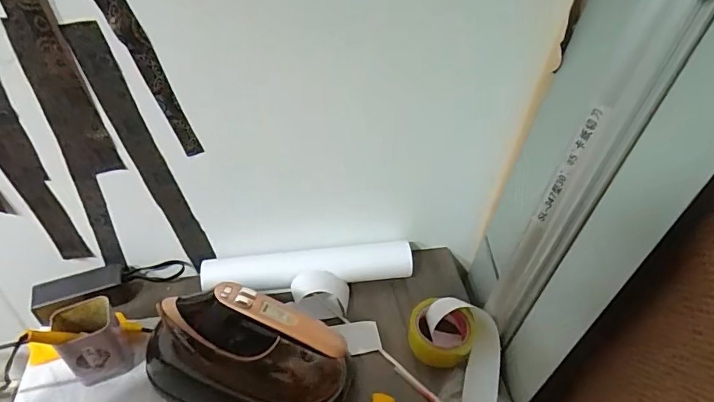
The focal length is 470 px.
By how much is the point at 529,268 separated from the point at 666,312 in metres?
0.19

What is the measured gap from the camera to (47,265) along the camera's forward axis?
2.547ft

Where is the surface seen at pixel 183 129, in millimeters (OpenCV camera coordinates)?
(-242, -100, 650)

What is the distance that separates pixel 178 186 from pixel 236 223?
4.68 inches

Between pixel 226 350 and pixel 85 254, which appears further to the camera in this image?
pixel 85 254

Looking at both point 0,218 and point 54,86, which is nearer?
point 54,86

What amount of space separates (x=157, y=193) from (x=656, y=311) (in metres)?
0.68

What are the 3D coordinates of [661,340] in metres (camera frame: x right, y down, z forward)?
(0.311, 0.143, 0.482)

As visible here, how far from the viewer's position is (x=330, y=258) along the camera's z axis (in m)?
0.81

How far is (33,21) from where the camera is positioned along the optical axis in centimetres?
52.5

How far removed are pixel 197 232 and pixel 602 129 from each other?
2.023 ft

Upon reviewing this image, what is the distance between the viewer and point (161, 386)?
66.3 cm

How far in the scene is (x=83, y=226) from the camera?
0.74m

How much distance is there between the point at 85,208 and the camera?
719mm

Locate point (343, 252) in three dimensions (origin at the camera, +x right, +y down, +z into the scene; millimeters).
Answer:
(-23, 89, 813)

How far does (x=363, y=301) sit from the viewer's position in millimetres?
828

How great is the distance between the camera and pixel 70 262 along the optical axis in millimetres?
780

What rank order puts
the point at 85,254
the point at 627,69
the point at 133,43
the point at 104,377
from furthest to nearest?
the point at 85,254 > the point at 104,377 > the point at 133,43 > the point at 627,69

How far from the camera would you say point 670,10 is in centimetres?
41.5

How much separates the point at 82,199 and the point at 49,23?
27.6 cm

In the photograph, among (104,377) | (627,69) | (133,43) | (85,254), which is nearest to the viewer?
(627,69)

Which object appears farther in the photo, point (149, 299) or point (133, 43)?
point (149, 299)

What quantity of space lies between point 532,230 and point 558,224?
0.150ft
